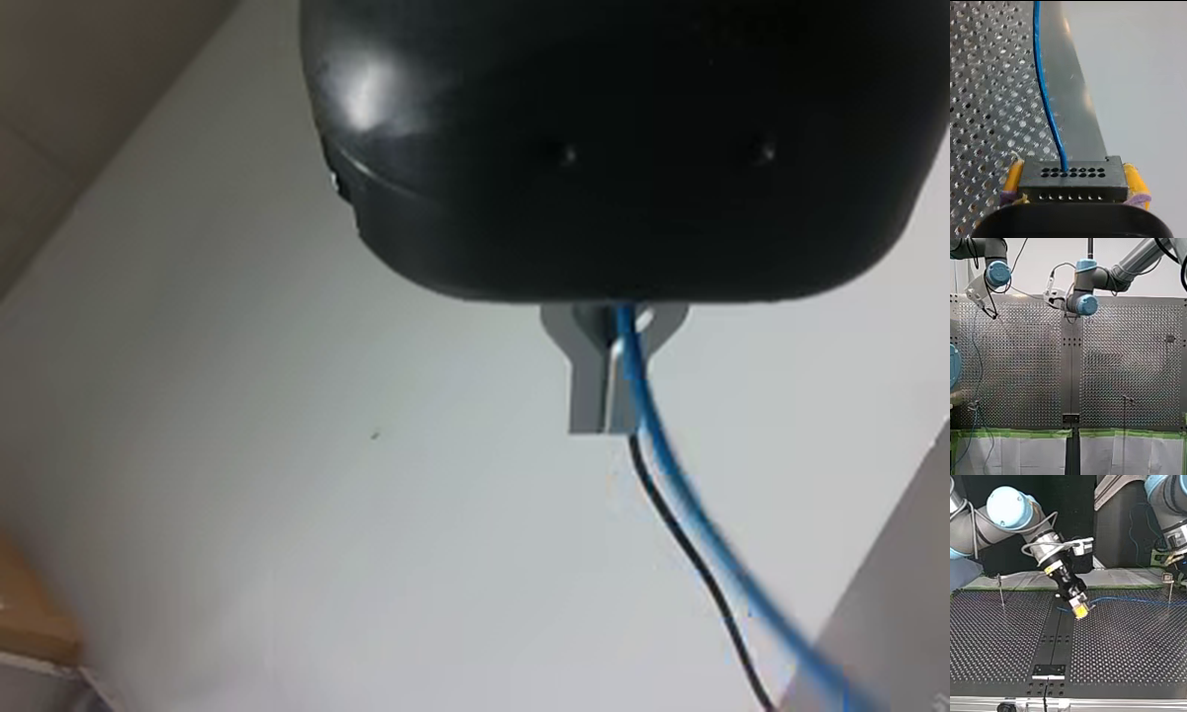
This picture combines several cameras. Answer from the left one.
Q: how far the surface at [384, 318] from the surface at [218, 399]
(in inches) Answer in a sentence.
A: Taking depth into account, the surface at [384, 318] and the surface at [218, 399] are 13.7 in apart.
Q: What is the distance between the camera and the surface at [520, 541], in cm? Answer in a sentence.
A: Measured from the camera, the surface at [520, 541] is 119.6 cm away.
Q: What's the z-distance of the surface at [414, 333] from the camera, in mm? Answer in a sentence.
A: The estimated depth of the surface at [414, 333] from the camera is 1479 mm.
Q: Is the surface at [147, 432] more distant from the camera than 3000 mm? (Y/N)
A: N.
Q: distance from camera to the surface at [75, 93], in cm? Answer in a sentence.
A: Along the camera's viewing axis, the surface at [75, 93] is 215.0 cm out.
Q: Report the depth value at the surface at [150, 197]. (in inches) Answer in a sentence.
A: From the viewpoint of this photo, the surface at [150, 197] is 82.0 in away.
